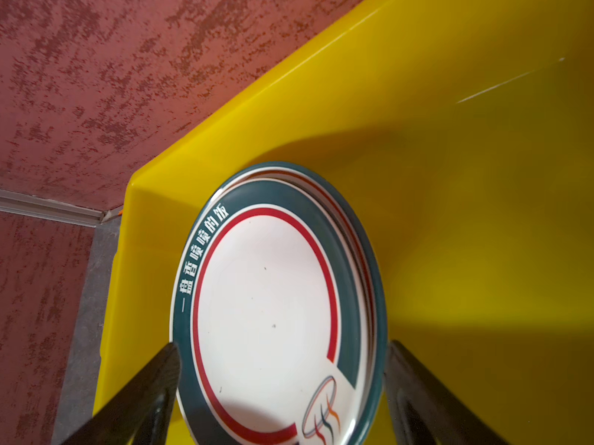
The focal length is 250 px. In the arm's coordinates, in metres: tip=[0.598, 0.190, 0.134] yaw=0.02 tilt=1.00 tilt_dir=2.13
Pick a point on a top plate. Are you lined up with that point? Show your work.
Top plate: at (265, 315)
Going straight down, the gripper lands at: (337, 348)
Error right in the picture ≈ -0.059 m
Error up in the picture ≈ 0.015 m
Picture right, in the arm's axes = (cos(yaw), sin(yaw)) = (cos(0.02), sin(0.02)) = (1.000, 0.020)
Picture up, in the arm's axes = (-sin(yaw), cos(yaw)) = (-0.020, 1.000)
Move = error right × picture right + error up × picture up = -0.059 × (1.000, 0.020) + 0.015 × (-0.020, 1.000) = (-0.059, 0.014) m
Target = tip + move = (0.598, 0.190) + (-0.059, 0.014) = (0.539, 0.204) m
Length of the move = √((-0.059)² + 0.014²) = 0.061 m
Lined up (within 0.02 m)? 0.061 ≥ 0.02, so no
